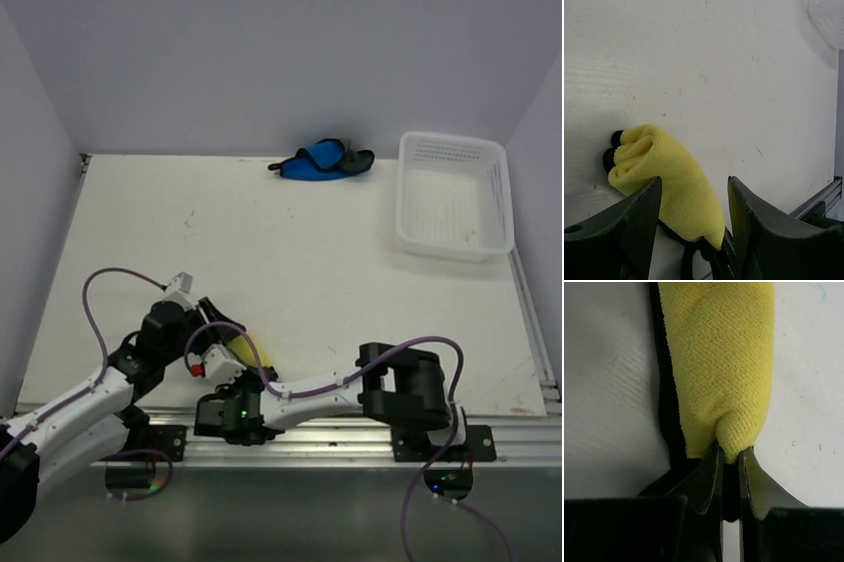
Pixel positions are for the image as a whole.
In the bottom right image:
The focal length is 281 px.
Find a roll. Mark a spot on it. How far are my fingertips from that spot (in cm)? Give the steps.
Where the fingertips would meet: pixel (731, 451), depth ≈ 14.9 cm
Roll: pixel (715, 335), depth ≈ 12.4 cm
Forward = object depth - fingertip depth = 12.4 - 14.9 = -2.5 cm
Right of the fingertips ≈ -0.7 cm
Down from the fingertips ≈ -5.4 cm
Straight-line distance = √(forward² + right² + down²) = √((-2.5)² + (-0.7)² + (-5.4)²) = 6.0 cm
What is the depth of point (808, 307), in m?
0.213
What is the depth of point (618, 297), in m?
0.141
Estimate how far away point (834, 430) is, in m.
0.240
